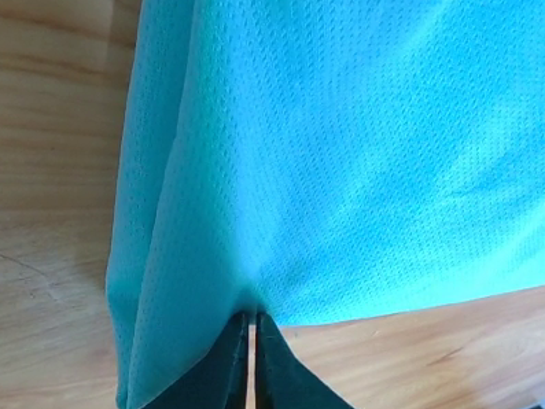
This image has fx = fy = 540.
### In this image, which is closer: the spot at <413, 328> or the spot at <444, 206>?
The spot at <444, 206>

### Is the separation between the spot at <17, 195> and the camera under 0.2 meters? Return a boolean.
True

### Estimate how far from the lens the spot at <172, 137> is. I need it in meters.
Approximately 0.090 meters

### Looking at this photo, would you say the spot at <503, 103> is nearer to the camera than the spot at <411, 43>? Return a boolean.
False

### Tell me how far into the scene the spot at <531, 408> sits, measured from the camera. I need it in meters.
Approximately 0.598 meters

